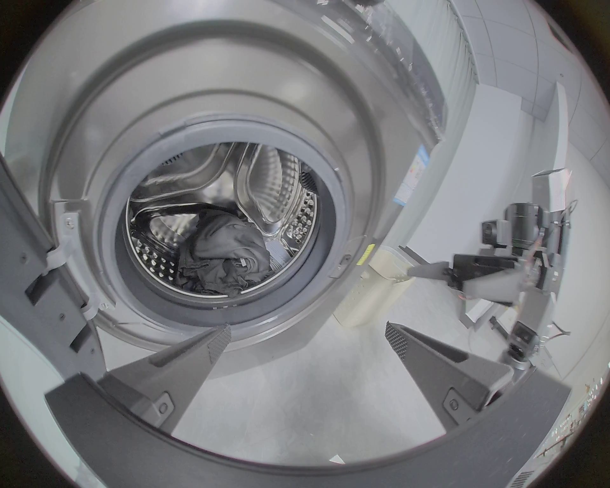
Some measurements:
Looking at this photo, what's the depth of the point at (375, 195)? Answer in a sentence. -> Measured from the camera, the point at (375, 195) is 0.236 metres away.
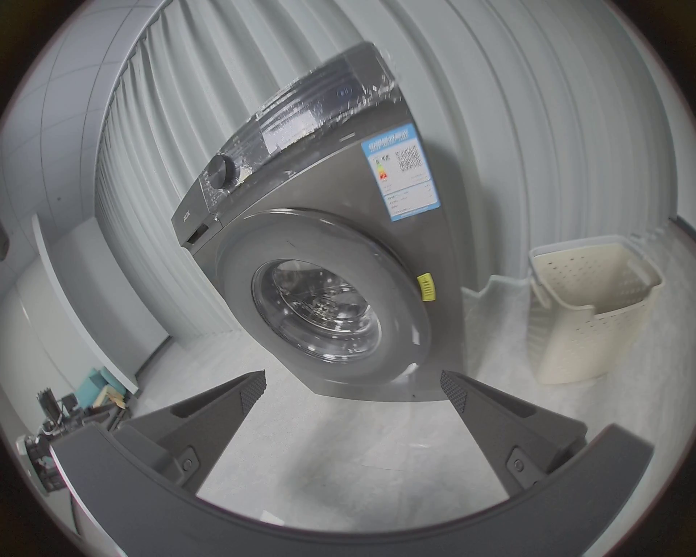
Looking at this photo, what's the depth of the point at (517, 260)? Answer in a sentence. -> Measured from the camera, the point at (517, 260) is 0.696 metres away.
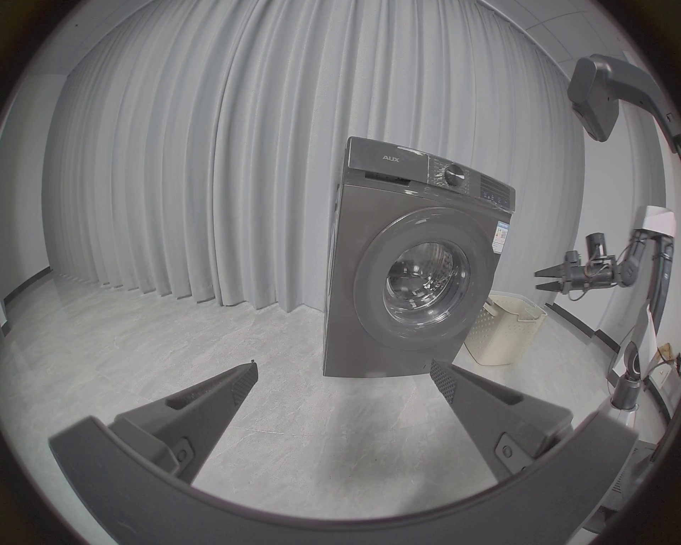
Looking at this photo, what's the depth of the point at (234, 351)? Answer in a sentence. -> Measured from the camera, the point at (234, 351) is 0.755 metres away.
